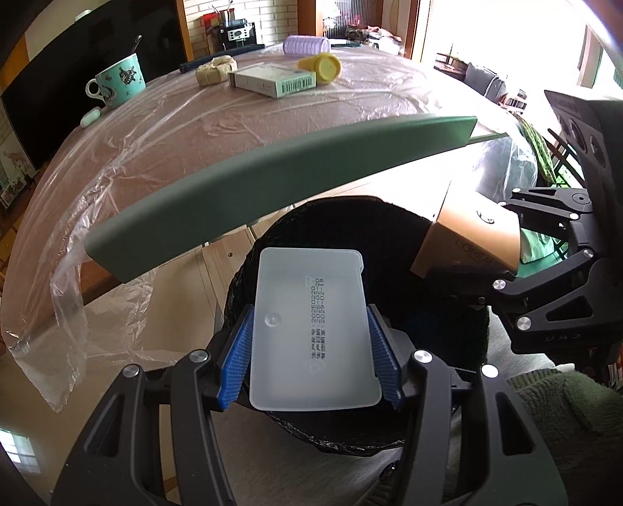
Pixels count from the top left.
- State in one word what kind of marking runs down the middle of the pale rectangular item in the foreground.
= text
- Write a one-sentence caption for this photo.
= Black gripper jaws hold an item above a lined bin beside a table draped in clear plastic.
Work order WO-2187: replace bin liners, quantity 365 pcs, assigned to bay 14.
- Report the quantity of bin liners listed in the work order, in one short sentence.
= The work order lists 365 pcs of bin liners.
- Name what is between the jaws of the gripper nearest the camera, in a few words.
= a translucent white plastic case
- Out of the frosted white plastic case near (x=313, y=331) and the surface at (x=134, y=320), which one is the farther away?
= surface at (x=134, y=320)
